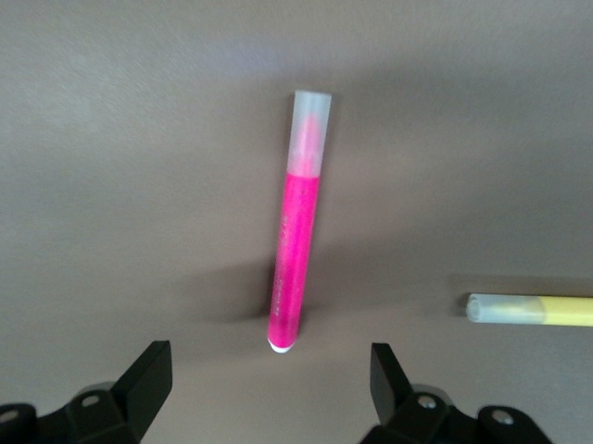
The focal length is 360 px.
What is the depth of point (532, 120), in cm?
16.2
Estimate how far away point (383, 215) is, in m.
0.177
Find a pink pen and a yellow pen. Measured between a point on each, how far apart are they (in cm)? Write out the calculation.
Pink pen: at (298, 263), depth ≈ 17.3 cm
Yellow pen: at (533, 310), depth ≈ 18.9 cm
Offset across the image ≈ 12.8 cm
Depth offset = 18.9 − 17.3 = 1.6 cm
Distance = √(offset across the image² + depth offset²) = √(12.8² + 1.6²) = 12.9 cm
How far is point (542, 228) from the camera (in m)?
0.181
